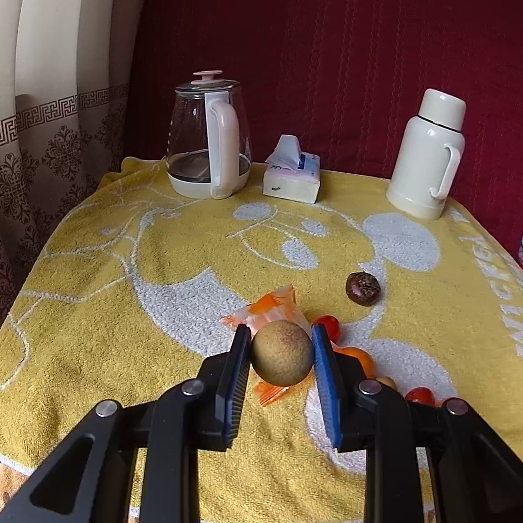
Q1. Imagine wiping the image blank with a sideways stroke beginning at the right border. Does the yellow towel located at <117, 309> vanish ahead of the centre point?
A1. No.

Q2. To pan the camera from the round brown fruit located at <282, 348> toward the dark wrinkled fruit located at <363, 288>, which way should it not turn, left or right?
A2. Left.

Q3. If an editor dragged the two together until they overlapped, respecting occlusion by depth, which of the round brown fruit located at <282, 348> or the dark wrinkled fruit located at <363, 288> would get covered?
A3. The dark wrinkled fruit.

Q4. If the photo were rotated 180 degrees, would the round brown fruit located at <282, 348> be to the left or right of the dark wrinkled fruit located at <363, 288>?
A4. Right.

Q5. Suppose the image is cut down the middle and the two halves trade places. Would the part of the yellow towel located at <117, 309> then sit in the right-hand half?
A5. Yes.

